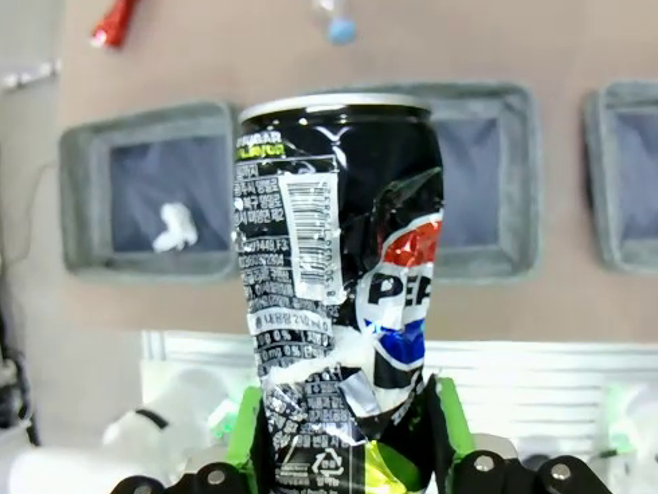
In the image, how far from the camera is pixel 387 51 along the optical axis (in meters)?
0.596

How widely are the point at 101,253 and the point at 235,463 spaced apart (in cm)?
68.2

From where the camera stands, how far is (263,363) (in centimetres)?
12.5

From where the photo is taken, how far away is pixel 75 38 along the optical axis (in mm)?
711

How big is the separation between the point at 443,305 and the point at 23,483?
0.593m

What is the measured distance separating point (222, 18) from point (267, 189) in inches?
25.07

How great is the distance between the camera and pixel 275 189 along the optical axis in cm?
11.1

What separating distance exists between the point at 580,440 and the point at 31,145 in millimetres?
2257

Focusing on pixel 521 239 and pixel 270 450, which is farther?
pixel 521 239

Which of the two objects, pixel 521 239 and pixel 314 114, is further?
pixel 521 239

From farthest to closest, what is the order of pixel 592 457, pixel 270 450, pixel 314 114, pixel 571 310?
pixel 592 457
pixel 571 310
pixel 270 450
pixel 314 114

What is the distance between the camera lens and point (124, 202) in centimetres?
69.9

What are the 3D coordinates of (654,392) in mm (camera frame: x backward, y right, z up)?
(-648, 530, -227)

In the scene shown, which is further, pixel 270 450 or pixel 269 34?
pixel 269 34

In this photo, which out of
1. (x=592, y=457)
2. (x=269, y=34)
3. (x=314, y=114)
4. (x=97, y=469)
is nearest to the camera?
(x=314, y=114)

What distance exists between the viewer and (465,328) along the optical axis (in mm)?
601

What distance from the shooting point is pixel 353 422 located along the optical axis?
118mm

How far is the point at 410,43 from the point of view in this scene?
58.8 centimetres

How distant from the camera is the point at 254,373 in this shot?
0.824 metres

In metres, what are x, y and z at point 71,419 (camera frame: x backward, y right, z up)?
(-1.943, -1.188, -0.771)

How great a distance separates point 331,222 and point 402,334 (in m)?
0.035

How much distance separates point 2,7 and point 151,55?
2.132 m

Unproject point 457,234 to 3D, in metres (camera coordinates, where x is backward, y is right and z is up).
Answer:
(-0.591, 0.157, 0.017)
